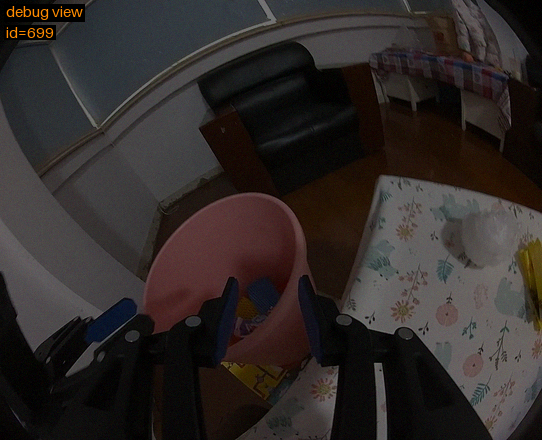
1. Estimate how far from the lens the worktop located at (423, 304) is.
Roughly 135 millimetres.
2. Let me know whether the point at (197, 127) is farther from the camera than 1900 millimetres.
No.
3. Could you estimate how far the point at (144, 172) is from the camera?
Roughly 1475 millimetres.
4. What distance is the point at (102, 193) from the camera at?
Roughly 1021 millimetres.
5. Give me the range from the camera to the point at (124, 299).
Roughly 139 millimetres.
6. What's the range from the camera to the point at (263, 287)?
Roughly 363 millimetres.
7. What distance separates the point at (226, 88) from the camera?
Roughly 1084 millimetres.
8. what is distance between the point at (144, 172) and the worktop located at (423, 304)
Roughly 1869 millimetres.
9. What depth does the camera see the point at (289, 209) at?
Roughly 222 millimetres.
